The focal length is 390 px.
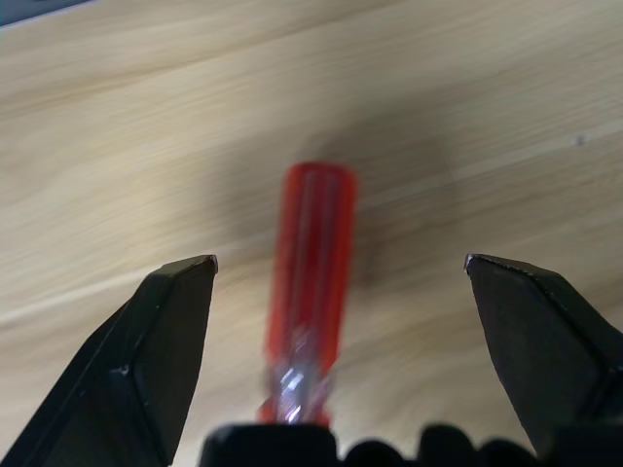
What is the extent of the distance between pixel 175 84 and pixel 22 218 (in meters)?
0.083

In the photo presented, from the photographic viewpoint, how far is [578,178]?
14.0cm

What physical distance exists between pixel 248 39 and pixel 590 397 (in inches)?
6.06

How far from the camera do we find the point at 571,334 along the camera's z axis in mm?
65

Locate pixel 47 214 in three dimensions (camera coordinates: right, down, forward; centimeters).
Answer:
(-10.6, -0.9, 15.3)

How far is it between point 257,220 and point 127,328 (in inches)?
3.23

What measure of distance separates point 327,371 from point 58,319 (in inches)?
4.31

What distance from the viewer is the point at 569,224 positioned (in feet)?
0.455

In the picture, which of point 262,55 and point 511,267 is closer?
point 511,267

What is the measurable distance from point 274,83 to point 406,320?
0.103 m

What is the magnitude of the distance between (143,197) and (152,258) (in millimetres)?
24

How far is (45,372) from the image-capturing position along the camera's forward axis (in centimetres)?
15.1

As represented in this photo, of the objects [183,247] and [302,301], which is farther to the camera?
[183,247]

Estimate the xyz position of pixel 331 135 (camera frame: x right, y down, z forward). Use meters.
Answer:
(0.008, -0.038, 0.146)

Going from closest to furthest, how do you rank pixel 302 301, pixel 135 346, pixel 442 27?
1. pixel 135 346
2. pixel 302 301
3. pixel 442 27

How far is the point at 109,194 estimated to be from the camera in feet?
0.497

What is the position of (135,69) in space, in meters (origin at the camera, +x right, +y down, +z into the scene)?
(-0.071, -0.067, 0.154)

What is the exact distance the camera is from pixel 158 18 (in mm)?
154

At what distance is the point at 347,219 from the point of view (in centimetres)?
12.9

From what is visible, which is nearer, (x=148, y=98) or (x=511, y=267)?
(x=511, y=267)

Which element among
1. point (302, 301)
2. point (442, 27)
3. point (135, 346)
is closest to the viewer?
point (135, 346)

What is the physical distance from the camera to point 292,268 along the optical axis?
0.126 metres

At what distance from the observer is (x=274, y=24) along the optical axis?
0.494ft
